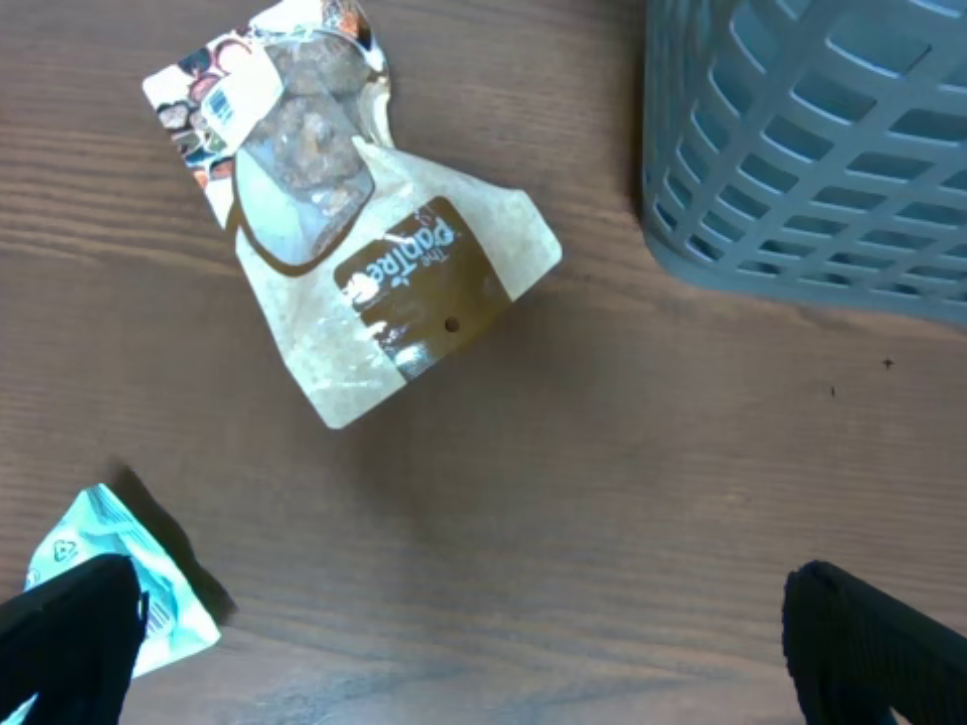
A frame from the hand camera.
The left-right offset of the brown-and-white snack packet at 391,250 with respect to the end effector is 4 centimetres to the left.
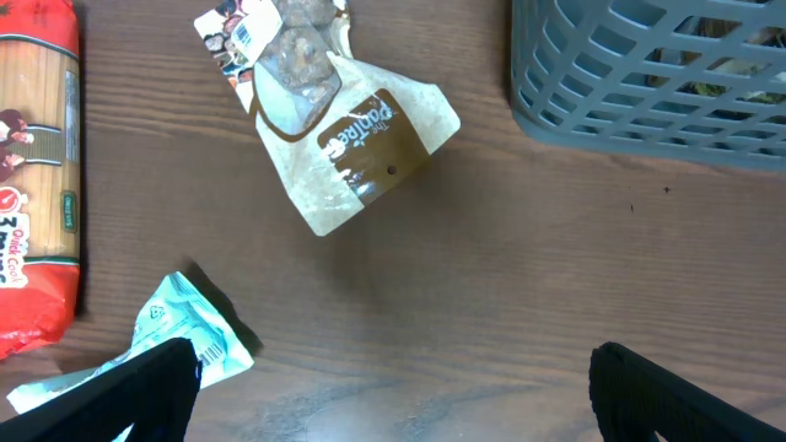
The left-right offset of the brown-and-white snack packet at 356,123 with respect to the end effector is 3 centimetres to the left.
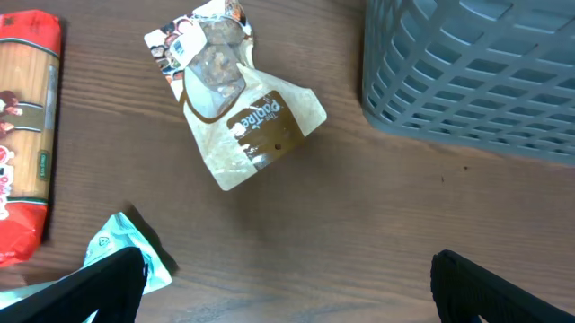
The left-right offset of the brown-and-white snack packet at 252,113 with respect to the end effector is 4 centimetres to the left.
